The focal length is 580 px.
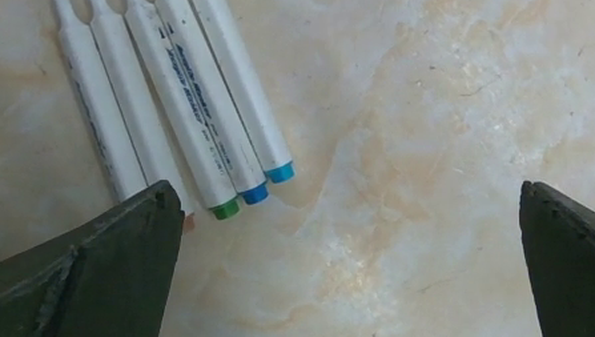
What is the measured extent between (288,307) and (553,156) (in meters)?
0.14

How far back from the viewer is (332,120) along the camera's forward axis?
0.25 metres

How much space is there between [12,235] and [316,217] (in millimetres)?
122

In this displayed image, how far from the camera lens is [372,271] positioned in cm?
25.9

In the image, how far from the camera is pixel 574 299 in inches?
4.35

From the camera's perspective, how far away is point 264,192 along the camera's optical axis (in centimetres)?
24.4

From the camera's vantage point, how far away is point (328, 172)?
9.99 inches

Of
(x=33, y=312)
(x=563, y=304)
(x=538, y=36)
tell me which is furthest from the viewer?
(x=538, y=36)

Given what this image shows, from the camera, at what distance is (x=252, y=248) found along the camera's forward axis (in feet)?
0.83

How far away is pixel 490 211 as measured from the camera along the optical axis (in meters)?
0.26

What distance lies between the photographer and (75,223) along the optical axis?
24.4cm

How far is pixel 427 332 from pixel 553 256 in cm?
15.4

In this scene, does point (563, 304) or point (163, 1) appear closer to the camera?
point (563, 304)

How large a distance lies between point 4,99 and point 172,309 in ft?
0.36

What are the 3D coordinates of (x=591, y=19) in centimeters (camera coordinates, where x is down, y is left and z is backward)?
(-7.2, -14.2, -26.1)

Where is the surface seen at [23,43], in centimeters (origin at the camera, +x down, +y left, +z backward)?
(-5.0, 10.9, -23.6)

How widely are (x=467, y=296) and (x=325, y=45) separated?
13.2cm

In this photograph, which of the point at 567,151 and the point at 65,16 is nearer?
the point at 65,16

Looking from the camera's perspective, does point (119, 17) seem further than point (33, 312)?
Yes

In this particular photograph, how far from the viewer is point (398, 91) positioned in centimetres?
25.4

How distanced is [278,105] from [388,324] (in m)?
0.11

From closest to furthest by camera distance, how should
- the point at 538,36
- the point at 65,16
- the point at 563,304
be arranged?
the point at 563,304, the point at 65,16, the point at 538,36

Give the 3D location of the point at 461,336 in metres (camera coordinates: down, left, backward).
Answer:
(0.077, -0.076, -0.266)
